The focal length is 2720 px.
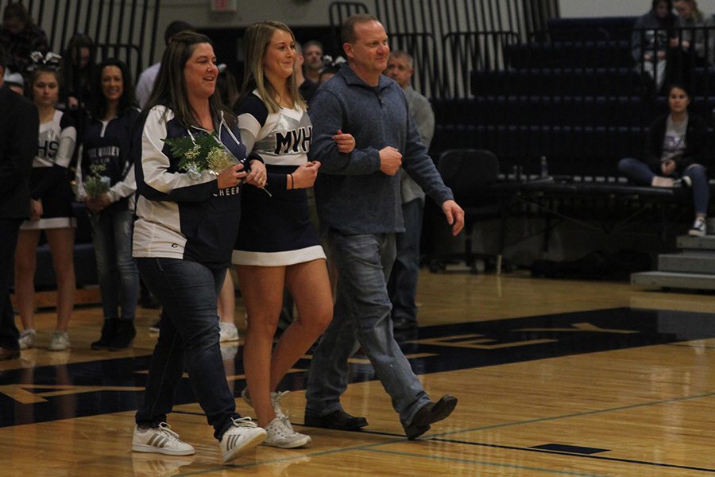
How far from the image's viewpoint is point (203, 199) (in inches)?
353

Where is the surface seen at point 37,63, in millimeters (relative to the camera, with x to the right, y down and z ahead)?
(-2166, -1187, 18453)

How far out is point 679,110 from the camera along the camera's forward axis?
22.1m

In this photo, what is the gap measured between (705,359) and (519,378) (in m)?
1.59

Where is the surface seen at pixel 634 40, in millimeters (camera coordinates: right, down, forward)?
(2616, -1865, 25734)

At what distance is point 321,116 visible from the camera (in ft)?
32.3

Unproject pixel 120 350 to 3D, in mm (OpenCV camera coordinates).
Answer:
(-1313, 618, 15086)

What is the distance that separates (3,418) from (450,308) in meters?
8.35

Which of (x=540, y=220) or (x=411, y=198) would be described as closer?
(x=411, y=198)

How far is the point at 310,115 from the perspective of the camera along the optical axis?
9.91 metres

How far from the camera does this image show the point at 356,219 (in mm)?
9844

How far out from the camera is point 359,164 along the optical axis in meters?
9.62

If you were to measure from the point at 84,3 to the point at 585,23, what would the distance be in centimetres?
608

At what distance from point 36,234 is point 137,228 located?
6.26 metres

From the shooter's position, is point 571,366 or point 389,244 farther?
point 571,366

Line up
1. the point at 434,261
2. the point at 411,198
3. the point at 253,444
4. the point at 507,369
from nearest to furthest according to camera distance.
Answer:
1. the point at 253,444
2. the point at 507,369
3. the point at 411,198
4. the point at 434,261

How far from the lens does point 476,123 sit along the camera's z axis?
26375mm

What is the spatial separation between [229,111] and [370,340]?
3.33ft

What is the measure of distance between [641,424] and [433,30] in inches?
706

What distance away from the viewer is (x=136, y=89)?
785 inches

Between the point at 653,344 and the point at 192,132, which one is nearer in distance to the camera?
the point at 192,132

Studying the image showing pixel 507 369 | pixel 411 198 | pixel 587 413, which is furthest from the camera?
pixel 411 198

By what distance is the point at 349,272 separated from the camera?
9867 mm
